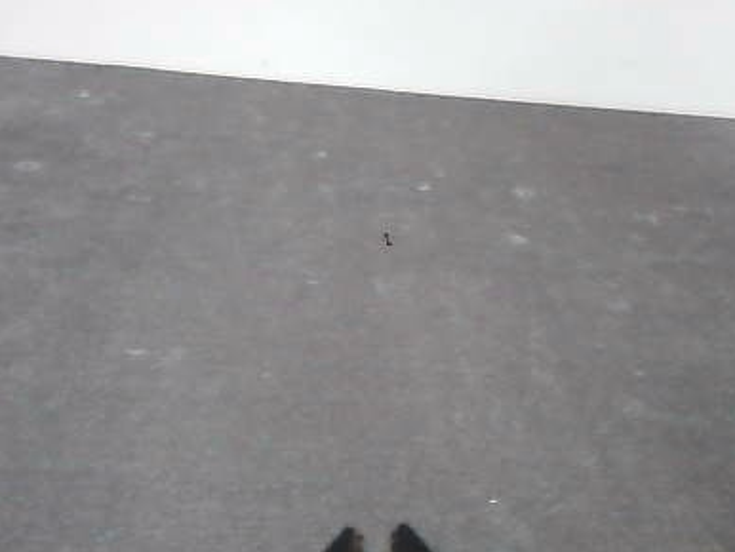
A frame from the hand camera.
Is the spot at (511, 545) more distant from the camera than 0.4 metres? Nope
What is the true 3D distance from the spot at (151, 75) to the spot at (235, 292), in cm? I'd say 35 centimetres.
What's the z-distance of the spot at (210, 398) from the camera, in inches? The spot at (210, 398) sits about 13 inches away.
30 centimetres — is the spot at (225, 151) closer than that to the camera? Nope
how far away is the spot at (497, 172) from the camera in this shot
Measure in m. Roughly 0.60 metres from the viewpoint.
